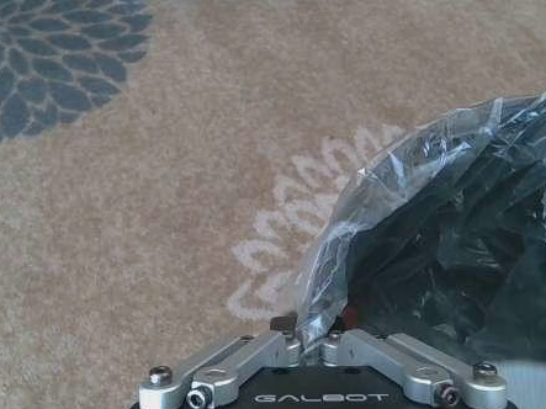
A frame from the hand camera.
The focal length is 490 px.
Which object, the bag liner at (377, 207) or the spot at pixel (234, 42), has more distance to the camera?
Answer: spot at pixel (234, 42)
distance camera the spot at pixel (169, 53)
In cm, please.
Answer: 63.7
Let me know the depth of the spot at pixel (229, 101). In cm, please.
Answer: 60.9
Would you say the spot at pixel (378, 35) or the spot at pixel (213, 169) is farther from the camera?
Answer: spot at pixel (378, 35)
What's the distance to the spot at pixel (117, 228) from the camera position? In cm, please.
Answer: 50.7
